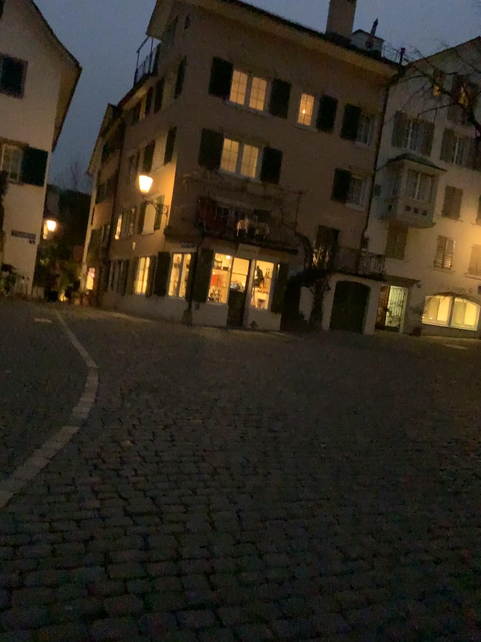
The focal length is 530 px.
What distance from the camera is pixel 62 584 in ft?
7.18

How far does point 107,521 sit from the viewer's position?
9.16 ft

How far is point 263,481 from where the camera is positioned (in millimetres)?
3693

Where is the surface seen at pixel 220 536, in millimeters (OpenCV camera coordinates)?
(-100, 1159, 2787)

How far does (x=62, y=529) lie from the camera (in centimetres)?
266

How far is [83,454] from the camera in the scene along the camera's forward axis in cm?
375

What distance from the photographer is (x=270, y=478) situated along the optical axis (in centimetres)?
376

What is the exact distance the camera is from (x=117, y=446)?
13.1 ft

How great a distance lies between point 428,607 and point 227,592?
35.0 inches

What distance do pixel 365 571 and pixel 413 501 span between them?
1.19 meters

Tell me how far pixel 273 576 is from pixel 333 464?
1919 mm

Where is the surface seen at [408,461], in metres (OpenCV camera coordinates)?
(1.45, 1.27, 4.59)

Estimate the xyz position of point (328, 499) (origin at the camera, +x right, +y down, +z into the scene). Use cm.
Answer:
(58, 122, 352)

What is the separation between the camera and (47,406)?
4742 mm

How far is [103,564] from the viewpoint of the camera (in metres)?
2.38
